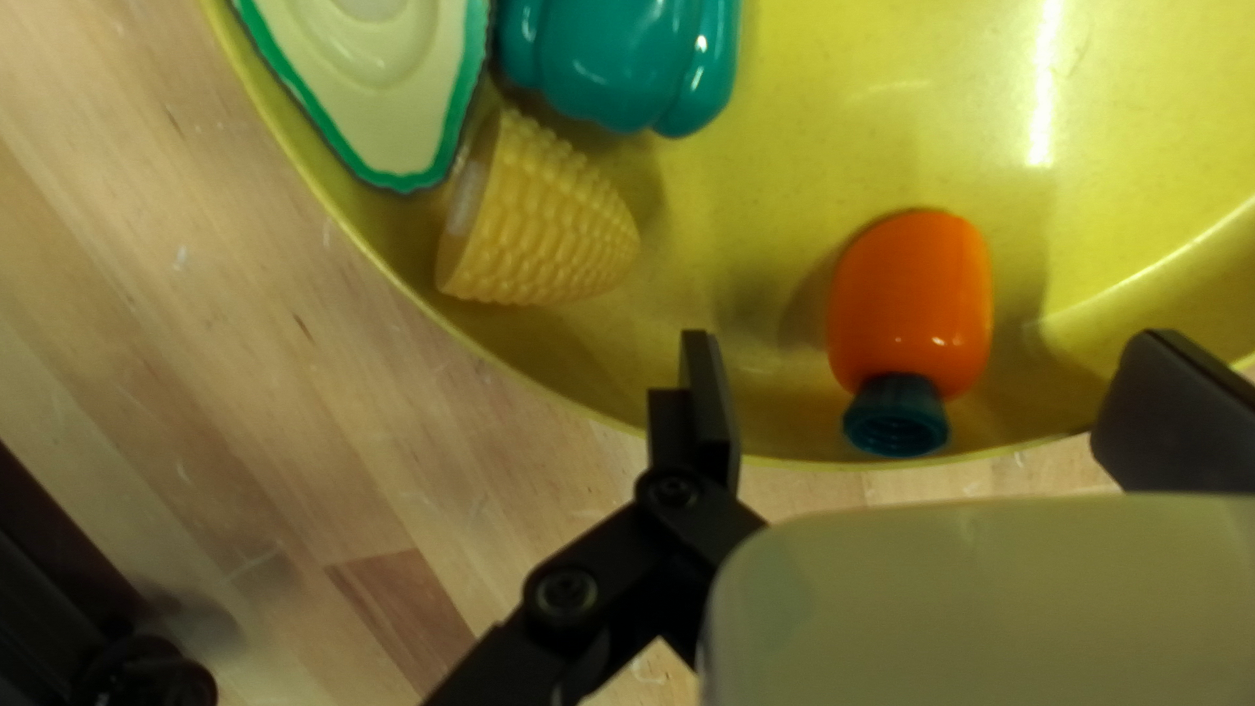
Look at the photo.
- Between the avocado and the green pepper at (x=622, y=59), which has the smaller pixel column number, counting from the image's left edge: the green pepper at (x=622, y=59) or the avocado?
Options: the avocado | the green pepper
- the avocado
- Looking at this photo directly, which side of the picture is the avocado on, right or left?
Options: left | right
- left
